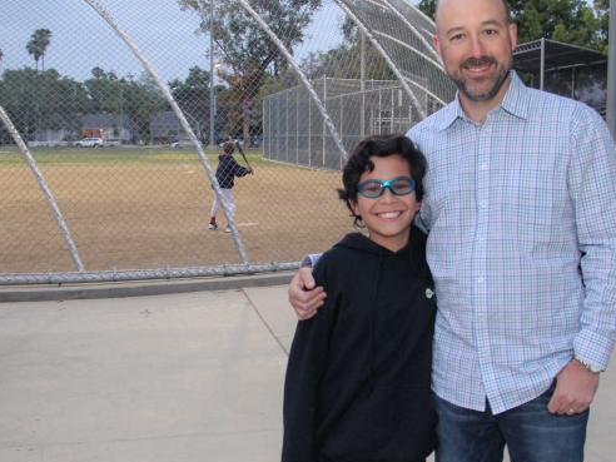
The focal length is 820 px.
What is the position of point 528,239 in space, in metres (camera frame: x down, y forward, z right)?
(0.02, 2.22, 0.60)

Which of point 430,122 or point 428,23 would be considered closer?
point 430,122

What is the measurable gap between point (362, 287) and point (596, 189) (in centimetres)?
70

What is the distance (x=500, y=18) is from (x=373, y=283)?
82 centimetres

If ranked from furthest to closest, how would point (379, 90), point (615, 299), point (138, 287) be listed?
point (379, 90)
point (138, 287)
point (615, 299)

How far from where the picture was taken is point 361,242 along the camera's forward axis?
2430 millimetres

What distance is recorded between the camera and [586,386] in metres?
2.14

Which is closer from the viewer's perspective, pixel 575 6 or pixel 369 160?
pixel 369 160

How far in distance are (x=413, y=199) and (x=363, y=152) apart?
0.69ft

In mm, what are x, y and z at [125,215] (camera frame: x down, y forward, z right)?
(-282, 15935, -3478)

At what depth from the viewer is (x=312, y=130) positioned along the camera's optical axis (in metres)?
17.0

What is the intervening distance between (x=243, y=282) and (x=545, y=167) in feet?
21.3

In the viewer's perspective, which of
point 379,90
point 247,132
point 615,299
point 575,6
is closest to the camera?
point 615,299

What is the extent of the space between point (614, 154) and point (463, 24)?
55 cm

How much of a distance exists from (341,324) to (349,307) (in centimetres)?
6

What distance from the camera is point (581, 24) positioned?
29445 mm

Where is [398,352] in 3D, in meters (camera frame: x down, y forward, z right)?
(0.35, 2.37, 0.26)

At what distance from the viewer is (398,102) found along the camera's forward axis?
42.1 feet

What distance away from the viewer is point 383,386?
2.36 metres

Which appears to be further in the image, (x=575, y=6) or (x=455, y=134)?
(x=575, y=6)

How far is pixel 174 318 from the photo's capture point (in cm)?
723

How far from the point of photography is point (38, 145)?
9.05 metres

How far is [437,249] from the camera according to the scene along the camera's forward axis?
2.39m
